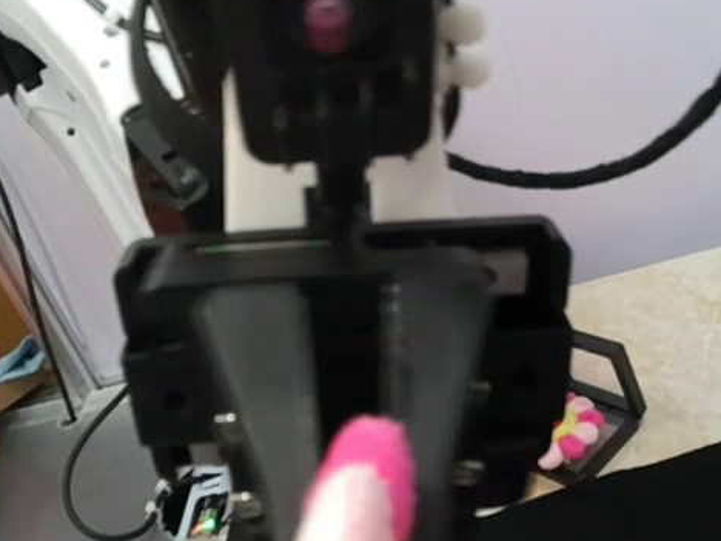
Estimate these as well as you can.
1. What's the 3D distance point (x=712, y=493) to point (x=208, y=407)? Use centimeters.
Just about 37.5 centimetres.
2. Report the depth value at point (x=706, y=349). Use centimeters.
I'd estimate 54.9 centimetres.
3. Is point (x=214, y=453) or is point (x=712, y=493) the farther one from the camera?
Farther: point (x=712, y=493)
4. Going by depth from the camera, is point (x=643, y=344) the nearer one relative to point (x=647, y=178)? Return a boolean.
true
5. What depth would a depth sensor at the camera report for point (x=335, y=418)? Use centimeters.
Looks like 16.2 centimetres.
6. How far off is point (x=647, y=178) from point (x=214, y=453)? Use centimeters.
It's about 59.0 centimetres.
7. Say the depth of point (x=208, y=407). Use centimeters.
Maybe 16.6 centimetres.
